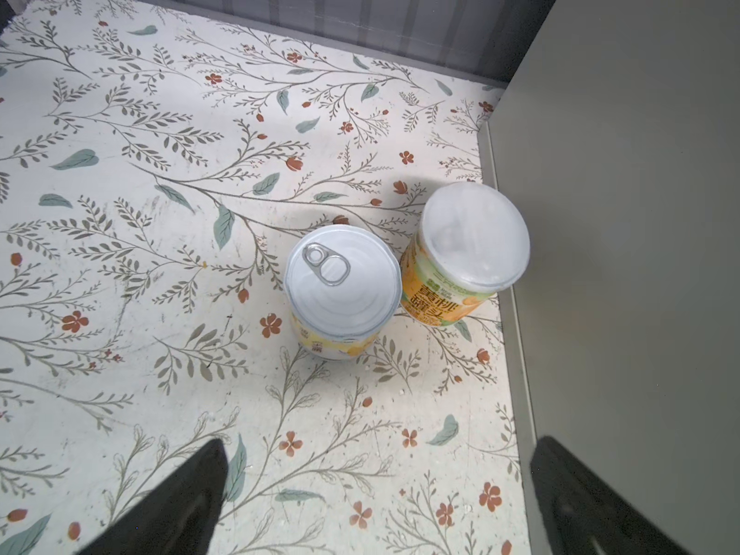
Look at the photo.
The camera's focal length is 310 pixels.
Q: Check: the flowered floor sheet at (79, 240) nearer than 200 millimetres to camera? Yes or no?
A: No
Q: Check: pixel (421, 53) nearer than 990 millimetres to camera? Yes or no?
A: Yes
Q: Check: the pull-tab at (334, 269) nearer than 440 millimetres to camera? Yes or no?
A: Yes
